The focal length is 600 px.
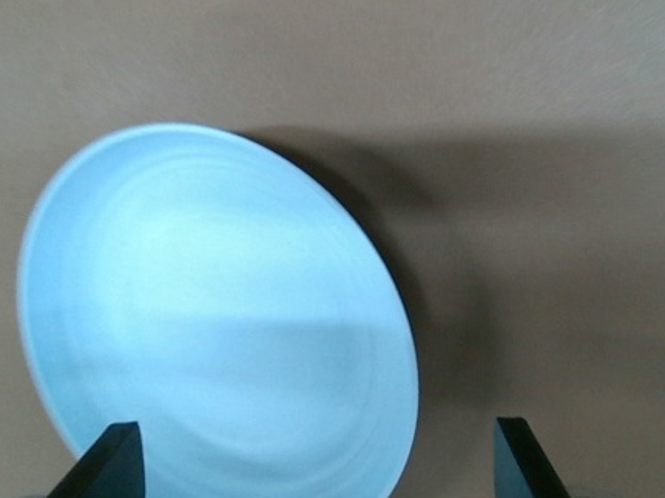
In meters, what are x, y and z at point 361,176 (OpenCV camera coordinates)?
(0.012, -0.030, 0.242)

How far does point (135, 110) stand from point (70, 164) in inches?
1.55

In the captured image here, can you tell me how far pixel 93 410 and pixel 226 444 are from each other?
0.238ft

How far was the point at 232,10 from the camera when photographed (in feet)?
0.814

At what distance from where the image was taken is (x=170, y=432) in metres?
0.302

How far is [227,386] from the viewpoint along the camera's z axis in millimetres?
287

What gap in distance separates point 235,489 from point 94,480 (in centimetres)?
17.5

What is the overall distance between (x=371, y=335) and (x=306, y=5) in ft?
0.448

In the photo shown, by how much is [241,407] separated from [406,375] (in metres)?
0.090

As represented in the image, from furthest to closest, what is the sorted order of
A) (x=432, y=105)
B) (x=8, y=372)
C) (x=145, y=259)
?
1. (x=8, y=372)
2. (x=145, y=259)
3. (x=432, y=105)

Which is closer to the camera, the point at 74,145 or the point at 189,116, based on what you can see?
the point at 189,116

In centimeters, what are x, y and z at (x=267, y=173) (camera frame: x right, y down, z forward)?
(-2.7, -3.2, 24.8)

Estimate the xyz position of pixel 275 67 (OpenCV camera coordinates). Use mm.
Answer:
(-24, -76, 246)

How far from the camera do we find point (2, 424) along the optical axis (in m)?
0.359

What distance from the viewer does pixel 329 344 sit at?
25.9 cm

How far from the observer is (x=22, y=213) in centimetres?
32.0

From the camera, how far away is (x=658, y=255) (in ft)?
0.670

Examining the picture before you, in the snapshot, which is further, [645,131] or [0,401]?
[0,401]

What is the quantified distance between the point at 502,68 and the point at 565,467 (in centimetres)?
15.6

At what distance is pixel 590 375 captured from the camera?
223mm

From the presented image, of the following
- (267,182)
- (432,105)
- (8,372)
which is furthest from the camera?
(8,372)

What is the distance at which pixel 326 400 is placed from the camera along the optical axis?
266 millimetres

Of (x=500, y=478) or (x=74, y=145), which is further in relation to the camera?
(x=74, y=145)
